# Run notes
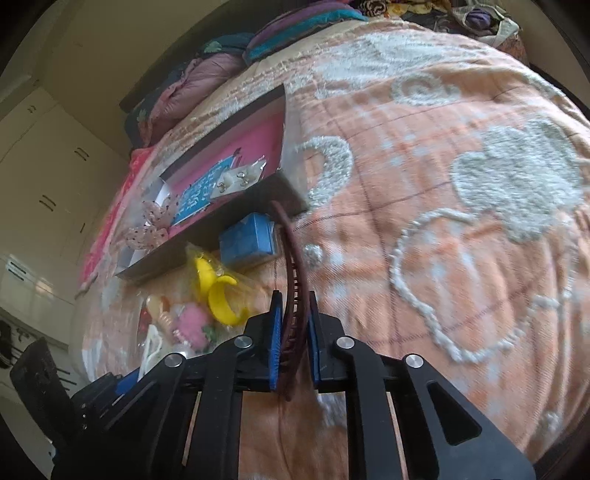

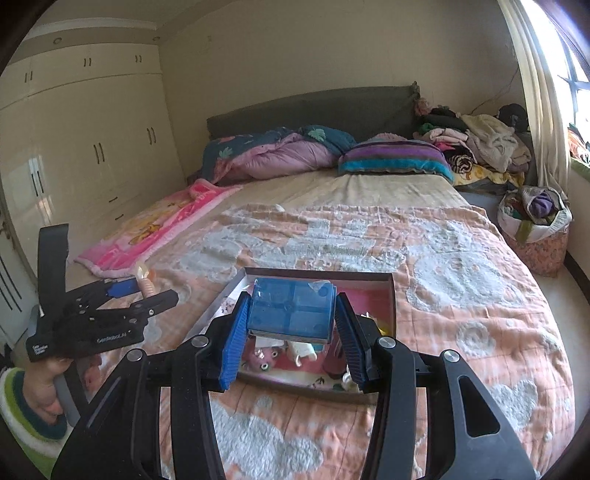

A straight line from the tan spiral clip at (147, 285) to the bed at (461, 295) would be 48.6 cm long.
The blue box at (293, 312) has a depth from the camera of 11.1 cm.
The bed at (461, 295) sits 31.8 cm from the camera.
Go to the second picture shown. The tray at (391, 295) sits 33.8 cm from the camera.
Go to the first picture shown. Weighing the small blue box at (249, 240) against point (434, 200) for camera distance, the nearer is point (434, 200).
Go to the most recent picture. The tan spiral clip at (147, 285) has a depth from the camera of 22.5 cm.
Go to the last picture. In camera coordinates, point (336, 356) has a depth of 26.0 cm.
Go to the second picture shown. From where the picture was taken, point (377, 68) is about 155.9 cm away.
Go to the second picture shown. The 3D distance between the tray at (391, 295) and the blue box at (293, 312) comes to 28.2 cm.
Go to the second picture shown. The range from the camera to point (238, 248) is 61.4 cm.
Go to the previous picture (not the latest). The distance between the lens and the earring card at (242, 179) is 21.2 cm.
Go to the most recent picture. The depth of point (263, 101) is 203.5 cm.
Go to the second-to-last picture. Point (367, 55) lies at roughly 28.0 cm from the camera.
